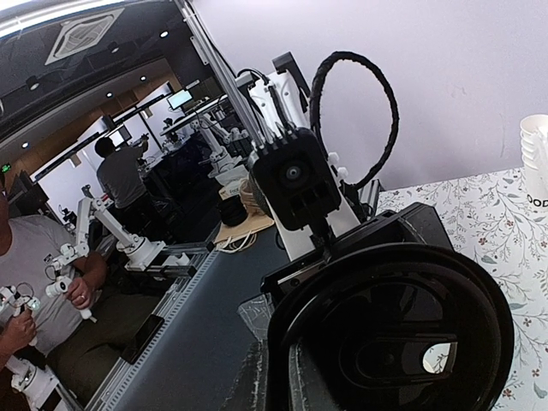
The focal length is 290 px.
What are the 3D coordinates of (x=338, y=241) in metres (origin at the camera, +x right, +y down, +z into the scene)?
(0.040, 0.024, 0.181)

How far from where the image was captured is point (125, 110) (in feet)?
13.127

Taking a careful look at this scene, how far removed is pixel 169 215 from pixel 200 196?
19.21 inches

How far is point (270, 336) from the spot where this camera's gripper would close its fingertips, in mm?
12

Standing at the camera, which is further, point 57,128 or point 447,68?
point 57,128

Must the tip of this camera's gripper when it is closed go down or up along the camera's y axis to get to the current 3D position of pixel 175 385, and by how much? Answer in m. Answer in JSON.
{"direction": "down", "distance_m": 0.332}

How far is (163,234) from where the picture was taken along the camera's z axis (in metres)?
3.176

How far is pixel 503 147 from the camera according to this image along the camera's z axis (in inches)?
23.22

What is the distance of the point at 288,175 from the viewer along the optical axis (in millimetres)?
145

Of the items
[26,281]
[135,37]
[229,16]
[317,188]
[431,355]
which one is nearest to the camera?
[317,188]

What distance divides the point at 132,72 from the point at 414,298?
5050 mm

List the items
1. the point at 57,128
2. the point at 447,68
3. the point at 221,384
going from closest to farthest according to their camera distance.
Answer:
1. the point at 221,384
2. the point at 447,68
3. the point at 57,128

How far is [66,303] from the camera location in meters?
0.813

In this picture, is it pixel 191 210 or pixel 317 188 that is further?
pixel 191 210

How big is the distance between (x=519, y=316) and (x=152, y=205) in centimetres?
335.3

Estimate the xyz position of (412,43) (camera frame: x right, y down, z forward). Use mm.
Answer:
(314, -367, 548)

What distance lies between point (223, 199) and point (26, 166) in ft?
12.435

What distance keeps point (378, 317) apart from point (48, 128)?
4750 millimetres

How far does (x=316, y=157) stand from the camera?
0.144 metres

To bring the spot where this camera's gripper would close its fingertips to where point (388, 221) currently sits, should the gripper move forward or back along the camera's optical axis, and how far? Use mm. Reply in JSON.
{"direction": "forward", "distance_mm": 69}

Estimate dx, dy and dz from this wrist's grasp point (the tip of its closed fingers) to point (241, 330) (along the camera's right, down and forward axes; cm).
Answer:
(-7.2, 21.7, 48.1)

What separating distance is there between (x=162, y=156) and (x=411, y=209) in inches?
152.25

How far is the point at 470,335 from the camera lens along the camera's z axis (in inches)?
3.29

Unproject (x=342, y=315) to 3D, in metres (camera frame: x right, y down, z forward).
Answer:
(0.024, 0.039, 0.096)

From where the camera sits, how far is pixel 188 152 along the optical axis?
3.876 meters

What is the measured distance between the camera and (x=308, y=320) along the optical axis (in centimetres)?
8.8

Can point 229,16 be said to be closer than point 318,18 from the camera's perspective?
No
